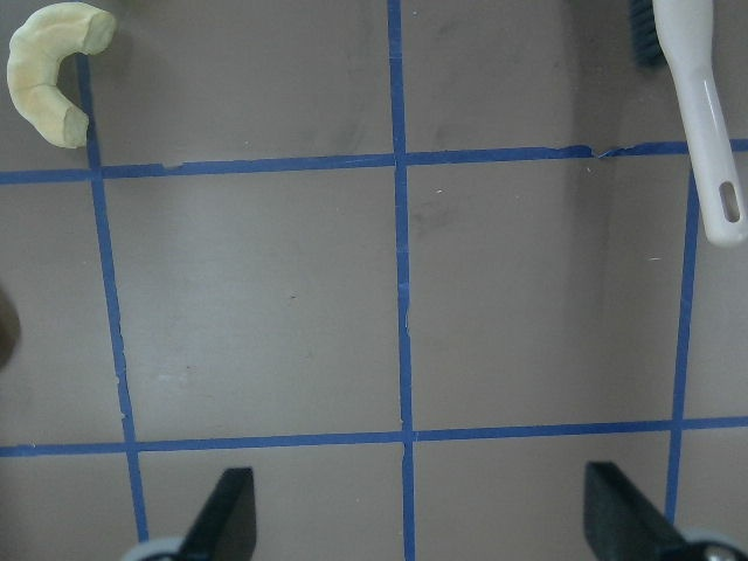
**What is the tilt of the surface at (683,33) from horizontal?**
6 degrees

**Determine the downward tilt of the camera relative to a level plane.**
79 degrees

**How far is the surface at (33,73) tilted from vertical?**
70 degrees

